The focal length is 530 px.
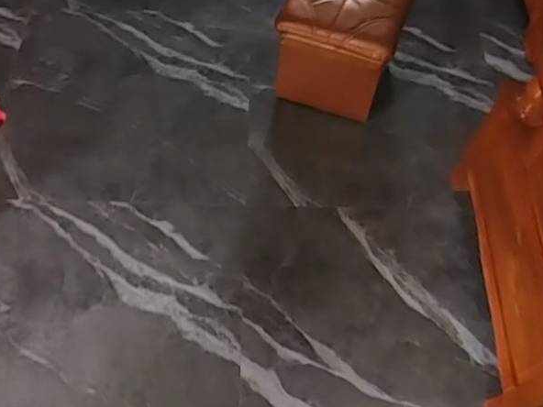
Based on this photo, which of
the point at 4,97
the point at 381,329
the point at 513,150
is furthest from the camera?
the point at 4,97

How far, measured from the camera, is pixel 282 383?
1299 millimetres

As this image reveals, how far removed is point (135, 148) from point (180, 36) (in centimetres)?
53.0

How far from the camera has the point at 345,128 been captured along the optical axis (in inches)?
68.90

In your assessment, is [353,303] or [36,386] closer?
[36,386]

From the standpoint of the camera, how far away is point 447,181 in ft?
5.25

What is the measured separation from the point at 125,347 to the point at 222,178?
560mm

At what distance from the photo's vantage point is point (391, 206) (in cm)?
163.6

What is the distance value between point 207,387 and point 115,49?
48.02 inches

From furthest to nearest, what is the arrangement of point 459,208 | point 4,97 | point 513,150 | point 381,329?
1. point 4,97
2. point 459,208
3. point 381,329
4. point 513,150

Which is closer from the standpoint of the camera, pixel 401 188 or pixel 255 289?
pixel 255 289

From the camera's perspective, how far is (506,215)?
124.3 cm

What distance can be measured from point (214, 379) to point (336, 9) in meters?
1.05

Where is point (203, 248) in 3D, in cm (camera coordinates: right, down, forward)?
(-19.0, 12.5, 146.1)

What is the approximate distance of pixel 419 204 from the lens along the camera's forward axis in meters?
1.60

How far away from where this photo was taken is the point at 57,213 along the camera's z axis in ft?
5.00

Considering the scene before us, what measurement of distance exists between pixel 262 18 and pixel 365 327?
46.21 inches

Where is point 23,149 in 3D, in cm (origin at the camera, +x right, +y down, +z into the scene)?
(-78.4, -16.9, 164.5)

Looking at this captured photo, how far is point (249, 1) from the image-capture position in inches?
77.14

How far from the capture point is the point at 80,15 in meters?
1.98

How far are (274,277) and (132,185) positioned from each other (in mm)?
528

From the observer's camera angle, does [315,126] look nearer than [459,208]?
No

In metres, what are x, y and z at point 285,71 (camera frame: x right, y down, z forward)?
(0.043, -0.428, 1.733)
